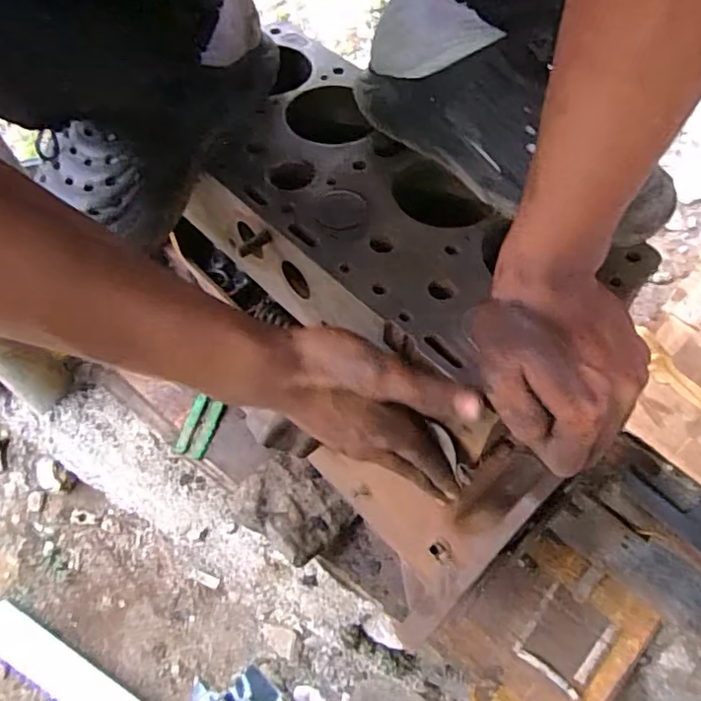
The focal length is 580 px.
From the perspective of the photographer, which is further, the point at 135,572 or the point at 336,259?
the point at 135,572

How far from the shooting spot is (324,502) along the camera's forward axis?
0.80 m

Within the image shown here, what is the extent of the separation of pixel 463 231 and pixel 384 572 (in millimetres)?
542

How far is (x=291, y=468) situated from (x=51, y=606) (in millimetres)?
686

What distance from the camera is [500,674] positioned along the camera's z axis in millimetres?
726

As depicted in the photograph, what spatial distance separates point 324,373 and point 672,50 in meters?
0.22

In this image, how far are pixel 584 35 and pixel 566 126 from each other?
0.04m

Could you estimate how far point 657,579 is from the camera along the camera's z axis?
27.56 inches

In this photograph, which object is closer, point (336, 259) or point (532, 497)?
point (336, 259)

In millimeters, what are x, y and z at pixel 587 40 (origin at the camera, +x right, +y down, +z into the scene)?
(98, -127, 240)

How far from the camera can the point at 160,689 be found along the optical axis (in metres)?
1.07

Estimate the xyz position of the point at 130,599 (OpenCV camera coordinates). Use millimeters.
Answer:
(-440, 501, 1158)

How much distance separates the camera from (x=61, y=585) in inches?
45.85

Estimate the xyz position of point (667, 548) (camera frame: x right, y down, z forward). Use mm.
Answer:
(407, 254, 719)

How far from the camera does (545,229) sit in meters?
0.30

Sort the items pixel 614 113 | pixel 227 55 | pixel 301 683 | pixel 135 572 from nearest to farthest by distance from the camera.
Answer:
pixel 614 113
pixel 227 55
pixel 301 683
pixel 135 572

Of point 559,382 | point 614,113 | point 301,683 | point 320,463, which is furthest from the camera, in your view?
point 301,683

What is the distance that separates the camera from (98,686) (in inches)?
42.65

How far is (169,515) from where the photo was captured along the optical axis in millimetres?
899

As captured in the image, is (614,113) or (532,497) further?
(532,497)

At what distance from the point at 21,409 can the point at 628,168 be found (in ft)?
3.25

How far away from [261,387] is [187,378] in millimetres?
43

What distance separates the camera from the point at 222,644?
1113 millimetres
